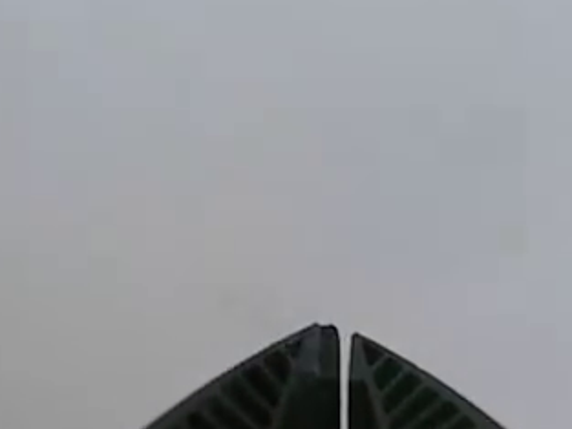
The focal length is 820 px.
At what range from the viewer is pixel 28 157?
1.772ft

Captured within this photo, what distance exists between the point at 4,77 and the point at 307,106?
0.180 metres

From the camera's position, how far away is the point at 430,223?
0.538 meters

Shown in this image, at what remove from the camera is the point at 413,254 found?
54.2 centimetres

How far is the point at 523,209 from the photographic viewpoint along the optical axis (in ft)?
1.729

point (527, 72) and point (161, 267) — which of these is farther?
point (161, 267)

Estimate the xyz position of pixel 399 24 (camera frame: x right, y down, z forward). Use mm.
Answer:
(70, -118, 505)

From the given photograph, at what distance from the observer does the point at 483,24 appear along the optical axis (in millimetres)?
499

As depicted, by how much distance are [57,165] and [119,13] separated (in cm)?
10.5

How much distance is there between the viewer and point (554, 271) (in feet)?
1.742

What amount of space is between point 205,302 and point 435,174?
0.585ft

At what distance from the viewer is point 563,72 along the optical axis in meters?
0.501

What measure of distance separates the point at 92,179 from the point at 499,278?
27.1 cm

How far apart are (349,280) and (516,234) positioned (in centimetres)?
11.5

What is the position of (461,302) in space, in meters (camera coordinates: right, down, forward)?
(0.117, 0.059, 0.545)

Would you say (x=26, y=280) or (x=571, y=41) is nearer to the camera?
(x=571, y=41)

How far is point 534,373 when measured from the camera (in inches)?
21.66

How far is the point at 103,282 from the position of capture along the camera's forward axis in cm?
57.0

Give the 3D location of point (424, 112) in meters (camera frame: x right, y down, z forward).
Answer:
(0.088, -0.066, 0.519)

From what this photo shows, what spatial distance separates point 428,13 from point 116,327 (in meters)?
0.296
